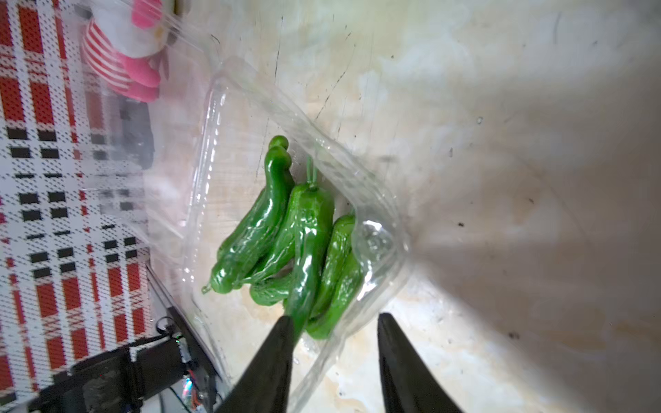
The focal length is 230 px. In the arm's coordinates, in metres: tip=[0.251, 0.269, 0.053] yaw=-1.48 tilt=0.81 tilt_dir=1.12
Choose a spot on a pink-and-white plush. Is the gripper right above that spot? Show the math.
Pink-and-white plush: pixel (125, 38)
Spot straight below the gripper: (389, 295)
Error right in the picture ≈ -0.304 m
Error up in the picture ≈ 0.212 m
Picture right, in the arm's axes = (cos(yaw), sin(yaw)) = (cos(-1.48), sin(-1.48)) = (0.091, -0.996)
Picture up, in the arm's axes = (-sin(yaw), cos(yaw)) = (0.996, 0.091)
Move = error right * picture right + error up * picture up = -0.304 * (0.091, -0.996) + 0.212 * (0.996, 0.091) = (0.183, 0.322) m
Target = tip + move = (0.251, 0.269) + (0.183, 0.322) = (0.434, 0.591) m
Length of the move = sqrt(0.183^2 + 0.322^2) = 0.370 m
Lined up (within 0.02 m)? 0.370 >= 0.02, so no
